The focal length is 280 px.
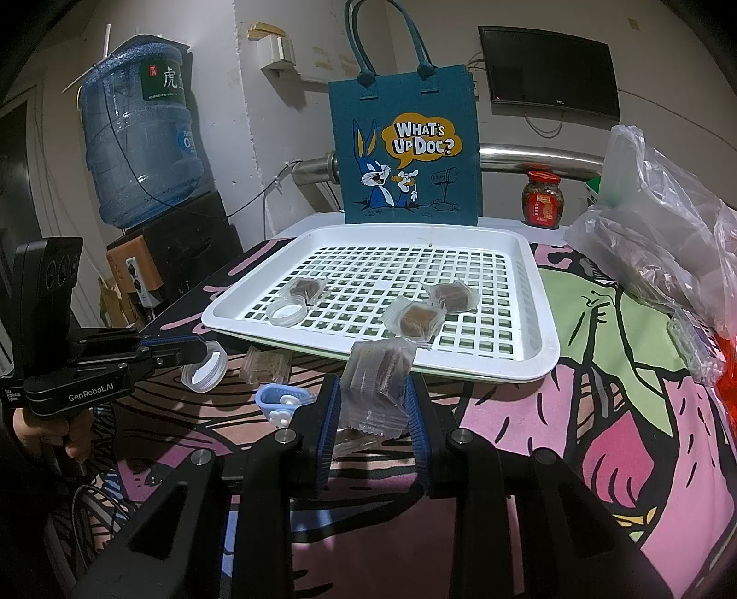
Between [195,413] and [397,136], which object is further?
[397,136]

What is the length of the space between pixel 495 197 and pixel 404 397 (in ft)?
5.265

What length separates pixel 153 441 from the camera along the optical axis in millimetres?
165

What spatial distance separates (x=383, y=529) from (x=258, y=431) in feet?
0.365

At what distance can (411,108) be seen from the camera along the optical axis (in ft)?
1.330

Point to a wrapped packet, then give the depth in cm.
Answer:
(267, 364), 21.4 cm

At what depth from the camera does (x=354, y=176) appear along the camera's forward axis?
50.4 cm

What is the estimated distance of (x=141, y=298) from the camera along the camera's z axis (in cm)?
43.5

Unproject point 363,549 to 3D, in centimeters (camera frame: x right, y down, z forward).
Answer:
(-0.3, 12.4, 10.6)

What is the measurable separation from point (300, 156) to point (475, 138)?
456 mm

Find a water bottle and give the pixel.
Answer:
(138,134)

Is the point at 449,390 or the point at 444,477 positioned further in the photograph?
the point at 449,390

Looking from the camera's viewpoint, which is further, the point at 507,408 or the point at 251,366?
the point at 251,366

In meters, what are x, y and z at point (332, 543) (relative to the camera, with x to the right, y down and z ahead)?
(-0.020, 0.123, 0.110)

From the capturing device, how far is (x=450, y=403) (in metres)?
0.181

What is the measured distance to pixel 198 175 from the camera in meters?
0.483

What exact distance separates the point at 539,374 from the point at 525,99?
1639 millimetres

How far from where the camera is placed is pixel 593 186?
1.137 feet

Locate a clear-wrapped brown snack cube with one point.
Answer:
[380, 378]

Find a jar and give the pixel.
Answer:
[543, 203]

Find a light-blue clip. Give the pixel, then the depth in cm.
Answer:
(283,398), 18.5 cm

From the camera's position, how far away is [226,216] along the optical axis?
63.0 centimetres
